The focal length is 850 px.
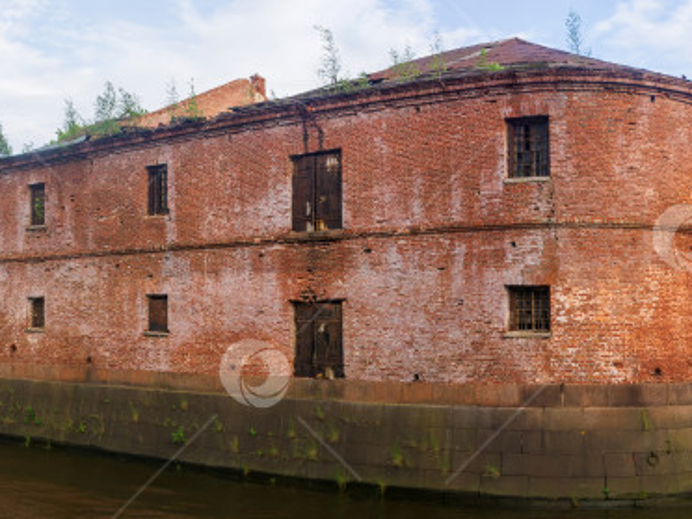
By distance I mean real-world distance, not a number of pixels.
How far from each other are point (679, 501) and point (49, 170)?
15.2 m

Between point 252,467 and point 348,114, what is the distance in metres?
6.41

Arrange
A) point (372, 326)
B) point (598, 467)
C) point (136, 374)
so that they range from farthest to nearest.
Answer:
1. point (136, 374)
2. point (372, 326)
3. point (598, 467)

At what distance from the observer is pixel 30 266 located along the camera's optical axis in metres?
20.2

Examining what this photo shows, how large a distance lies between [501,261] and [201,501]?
5995 millimetres

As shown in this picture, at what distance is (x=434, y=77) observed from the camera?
47.9 feet

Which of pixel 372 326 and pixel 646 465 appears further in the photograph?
pixel 372 326

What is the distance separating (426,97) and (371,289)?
3.40 metres

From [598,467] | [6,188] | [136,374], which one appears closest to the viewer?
[598,467]

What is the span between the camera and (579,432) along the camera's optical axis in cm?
1223

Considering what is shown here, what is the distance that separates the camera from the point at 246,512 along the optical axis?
40.6ft

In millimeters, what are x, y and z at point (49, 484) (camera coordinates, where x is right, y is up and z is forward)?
(-5020, -3812, 14514)

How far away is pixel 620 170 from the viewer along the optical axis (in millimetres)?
13324

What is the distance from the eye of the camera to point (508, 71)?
44.4 feet

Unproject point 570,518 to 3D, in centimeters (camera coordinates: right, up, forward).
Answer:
(306, -353, 1156)

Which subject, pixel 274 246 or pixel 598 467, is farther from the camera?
pixel 274 246

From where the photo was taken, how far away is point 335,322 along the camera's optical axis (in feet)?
49.8

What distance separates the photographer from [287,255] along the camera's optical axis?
51.6 ft

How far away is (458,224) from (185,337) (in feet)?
20.8

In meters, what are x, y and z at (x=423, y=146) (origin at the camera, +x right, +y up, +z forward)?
(1.31, 1.92, 14.35)

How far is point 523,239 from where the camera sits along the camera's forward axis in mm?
13475

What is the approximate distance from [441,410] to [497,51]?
800 cm

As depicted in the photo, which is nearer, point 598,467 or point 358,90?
point 598,467
